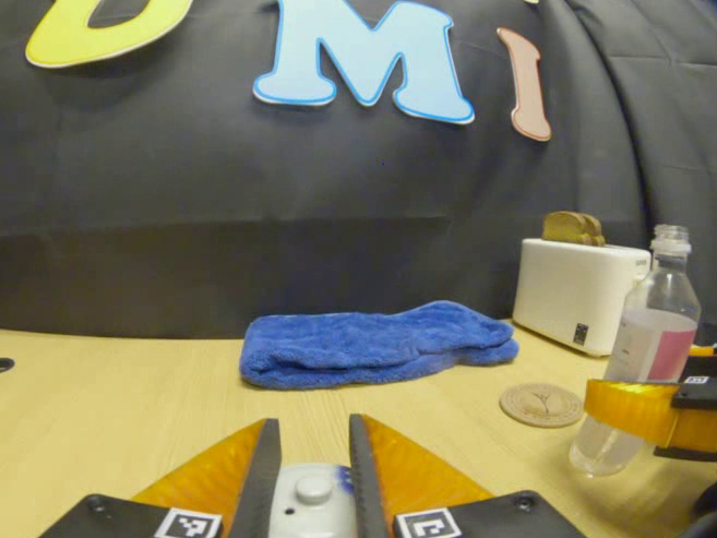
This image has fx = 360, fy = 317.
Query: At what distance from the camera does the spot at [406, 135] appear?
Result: 50.5 cm
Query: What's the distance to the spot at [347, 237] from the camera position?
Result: 50.5 cm
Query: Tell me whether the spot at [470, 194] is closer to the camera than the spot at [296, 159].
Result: nope
